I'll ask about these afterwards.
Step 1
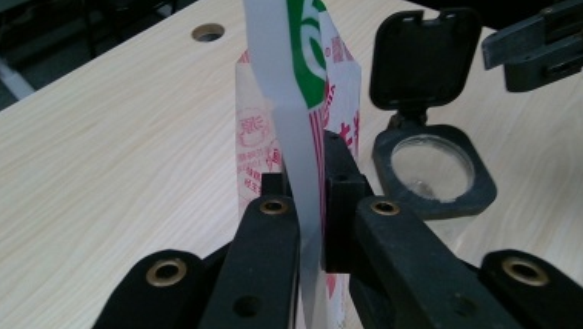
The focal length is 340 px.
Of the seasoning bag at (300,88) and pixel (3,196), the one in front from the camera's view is the seasoning bag at (300,88).
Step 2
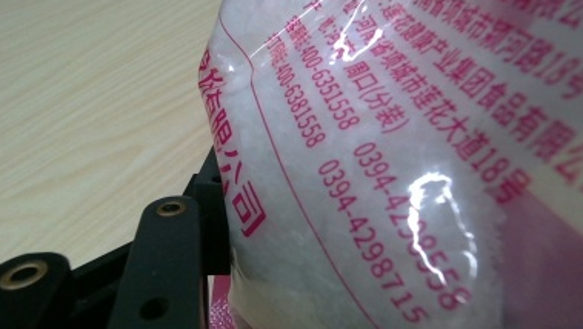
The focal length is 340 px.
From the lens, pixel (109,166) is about 17.7 centimeters away.
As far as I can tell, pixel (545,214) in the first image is 30.5 centimeters from the camera.
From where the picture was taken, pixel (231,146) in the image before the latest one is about 35.8 centimeters away.
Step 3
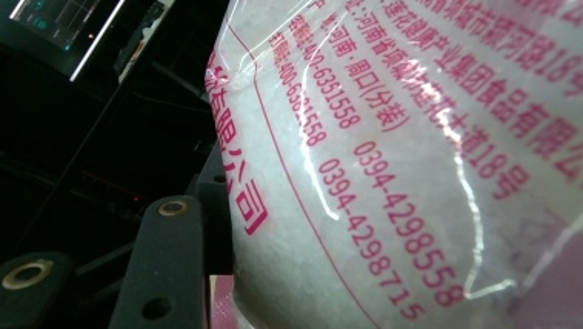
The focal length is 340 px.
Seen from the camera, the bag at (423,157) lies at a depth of 6.1 centimeters.
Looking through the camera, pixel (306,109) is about 7.6 centimeters away.
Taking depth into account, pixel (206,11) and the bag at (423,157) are 181.5 centimeters apart.
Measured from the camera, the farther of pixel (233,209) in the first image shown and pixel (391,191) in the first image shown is pixel (233,209) in the first image shown.
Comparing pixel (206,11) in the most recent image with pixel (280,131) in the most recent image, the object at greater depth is pixel (206,11) in the most recent image.
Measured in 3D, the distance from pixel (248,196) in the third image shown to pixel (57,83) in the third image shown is 158.1 centimeters.
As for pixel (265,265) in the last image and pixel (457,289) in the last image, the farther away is pixel (265,265) in the last image.
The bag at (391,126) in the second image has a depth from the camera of 6.6 centimeters.
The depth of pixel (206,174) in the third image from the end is 33.8 centimeters.
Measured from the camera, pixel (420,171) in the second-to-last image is 6.0 centimeters away.
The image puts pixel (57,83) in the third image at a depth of 131.4 centimeters.
